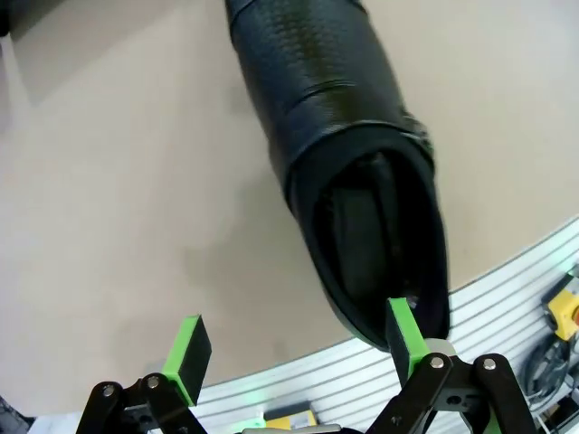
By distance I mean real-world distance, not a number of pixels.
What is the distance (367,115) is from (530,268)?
0.45 metres

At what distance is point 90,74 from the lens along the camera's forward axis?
0.621ft

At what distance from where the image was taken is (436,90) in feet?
0.68

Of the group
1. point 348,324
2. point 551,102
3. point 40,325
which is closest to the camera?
point 348,324

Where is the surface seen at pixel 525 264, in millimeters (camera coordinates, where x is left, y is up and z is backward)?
(-351, -62, -405)

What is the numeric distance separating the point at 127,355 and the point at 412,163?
0.28 m

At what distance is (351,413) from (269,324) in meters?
0.34

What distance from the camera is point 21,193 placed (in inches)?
8.20

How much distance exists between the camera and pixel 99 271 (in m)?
0.23

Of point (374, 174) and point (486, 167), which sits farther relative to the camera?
point (486, 167)

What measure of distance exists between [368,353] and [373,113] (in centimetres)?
38.9

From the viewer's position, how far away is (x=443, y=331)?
0.16 m

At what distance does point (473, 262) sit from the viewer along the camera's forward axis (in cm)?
24.4

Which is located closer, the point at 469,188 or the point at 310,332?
the point at 469,188

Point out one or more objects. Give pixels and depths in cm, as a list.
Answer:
- black glossy leather slip-on loafer (335, 136): 12.4 cm

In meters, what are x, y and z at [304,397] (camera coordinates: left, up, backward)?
(-0.018, -0.264, -0.450)

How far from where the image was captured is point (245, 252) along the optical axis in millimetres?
232

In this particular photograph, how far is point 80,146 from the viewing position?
0.666 ft
